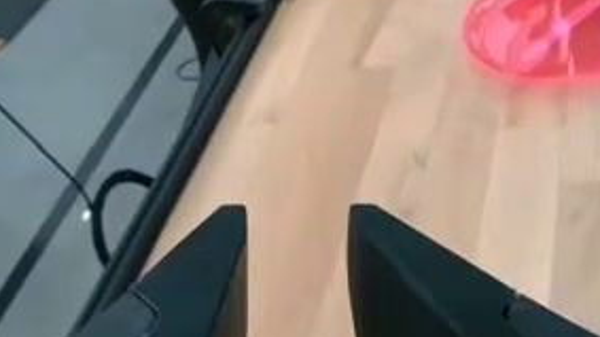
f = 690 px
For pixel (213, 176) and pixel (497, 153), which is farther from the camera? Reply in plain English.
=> Pixel (213, 176).
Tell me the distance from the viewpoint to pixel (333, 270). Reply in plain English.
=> Roughly 49.6 centimeters from the viewpoint.
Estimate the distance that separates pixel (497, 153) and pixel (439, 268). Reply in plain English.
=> Just about 45.5 centimeters.
